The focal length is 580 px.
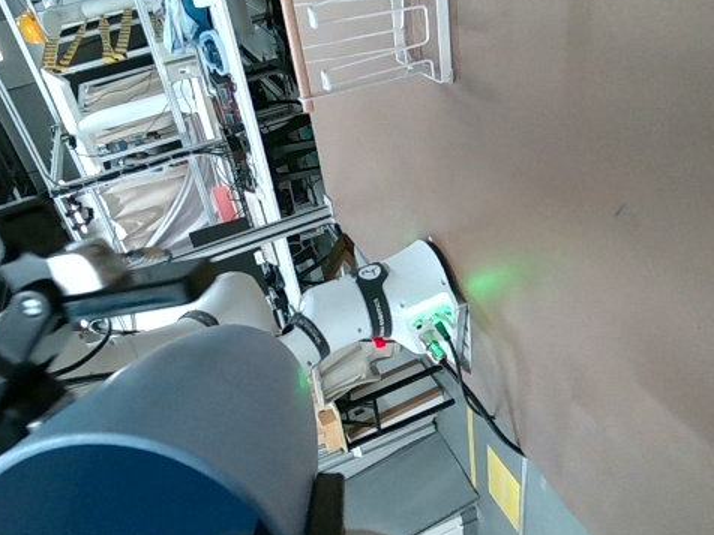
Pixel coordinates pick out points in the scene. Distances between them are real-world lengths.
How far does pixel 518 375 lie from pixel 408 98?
0.446 m

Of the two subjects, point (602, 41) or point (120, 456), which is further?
point (602, 41)

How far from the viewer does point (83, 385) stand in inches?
13.84

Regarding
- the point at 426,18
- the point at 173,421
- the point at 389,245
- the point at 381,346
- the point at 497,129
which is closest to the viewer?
the point at 173,421

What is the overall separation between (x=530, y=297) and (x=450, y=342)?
0.874ft

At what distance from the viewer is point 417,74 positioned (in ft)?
2.584

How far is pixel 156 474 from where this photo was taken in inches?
7.54

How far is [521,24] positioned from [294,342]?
526 mm

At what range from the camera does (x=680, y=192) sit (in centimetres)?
46.1

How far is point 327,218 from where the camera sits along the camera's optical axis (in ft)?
5.408

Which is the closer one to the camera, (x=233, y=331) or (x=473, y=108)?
(x=233, y=331)

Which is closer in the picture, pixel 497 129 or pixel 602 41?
pixel 602 41

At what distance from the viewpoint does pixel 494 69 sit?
650 millimetres

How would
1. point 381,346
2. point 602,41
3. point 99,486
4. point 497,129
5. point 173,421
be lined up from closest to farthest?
point 173,421, point 99,486, point 602,41, point 497,129, point 381,346

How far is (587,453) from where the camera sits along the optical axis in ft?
2.401

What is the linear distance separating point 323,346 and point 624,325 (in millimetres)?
455

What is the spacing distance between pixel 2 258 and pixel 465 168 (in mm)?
650

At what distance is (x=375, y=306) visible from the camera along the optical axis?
3.056 ft

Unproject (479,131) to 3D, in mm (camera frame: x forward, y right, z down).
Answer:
(726, 151, -168)

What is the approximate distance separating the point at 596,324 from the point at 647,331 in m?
0.074

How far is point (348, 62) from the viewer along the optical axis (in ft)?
2.808

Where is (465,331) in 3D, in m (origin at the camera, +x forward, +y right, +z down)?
(0.970, 0.181, 0.108)

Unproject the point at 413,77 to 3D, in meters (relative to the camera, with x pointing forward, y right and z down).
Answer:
(0.856, 0.082, -0.276)
